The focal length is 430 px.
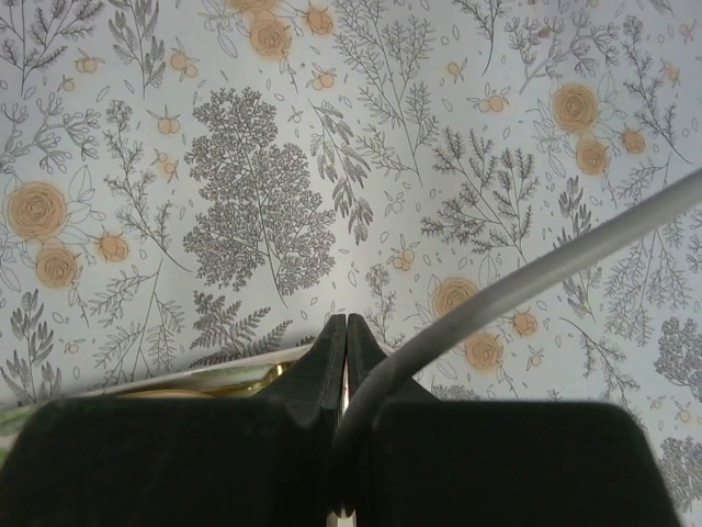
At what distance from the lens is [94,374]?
293 millimetres

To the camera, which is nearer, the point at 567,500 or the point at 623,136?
the point at 567,500

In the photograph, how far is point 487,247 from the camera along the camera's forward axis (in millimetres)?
327

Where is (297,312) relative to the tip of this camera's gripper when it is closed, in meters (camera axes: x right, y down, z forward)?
(-0.037, 0.012, 0.160)

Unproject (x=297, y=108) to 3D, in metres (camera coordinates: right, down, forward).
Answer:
(-0.039, -0.117, 0.314)

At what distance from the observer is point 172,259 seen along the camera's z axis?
0.987 feet

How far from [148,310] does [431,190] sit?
0.724 feet

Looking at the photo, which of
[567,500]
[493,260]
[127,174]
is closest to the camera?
[567,500]

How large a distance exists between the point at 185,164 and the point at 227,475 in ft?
1.009

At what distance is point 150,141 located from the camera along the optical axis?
30.2cm

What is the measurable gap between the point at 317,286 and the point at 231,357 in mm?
78

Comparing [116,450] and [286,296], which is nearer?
[116,450]

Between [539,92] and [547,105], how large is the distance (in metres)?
0.012

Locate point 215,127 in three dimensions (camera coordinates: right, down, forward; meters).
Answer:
(-0.097, -0.100, 0.307)

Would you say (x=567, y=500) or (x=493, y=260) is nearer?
(x=567, y=500)

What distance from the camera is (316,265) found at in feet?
1.024

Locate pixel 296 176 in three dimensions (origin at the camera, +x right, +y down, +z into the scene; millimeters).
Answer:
(-40, -67, 312)

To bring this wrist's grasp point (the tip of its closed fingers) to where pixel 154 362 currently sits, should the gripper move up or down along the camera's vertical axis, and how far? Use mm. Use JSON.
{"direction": "down", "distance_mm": 46}

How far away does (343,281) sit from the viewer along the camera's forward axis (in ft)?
1.030

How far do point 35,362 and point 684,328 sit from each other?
1.597ft

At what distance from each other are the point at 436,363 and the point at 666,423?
0.196 m

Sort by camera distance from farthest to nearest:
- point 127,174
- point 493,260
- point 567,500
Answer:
point 493,260 > point 127,174 > point 567,500

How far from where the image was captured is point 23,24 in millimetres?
295

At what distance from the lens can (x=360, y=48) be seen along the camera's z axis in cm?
32.1

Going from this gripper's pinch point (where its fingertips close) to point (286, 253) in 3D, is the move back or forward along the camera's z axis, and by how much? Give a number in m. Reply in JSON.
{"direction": "forward", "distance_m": 0.161}

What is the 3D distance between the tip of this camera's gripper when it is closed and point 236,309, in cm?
17.5

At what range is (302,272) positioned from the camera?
311 mm
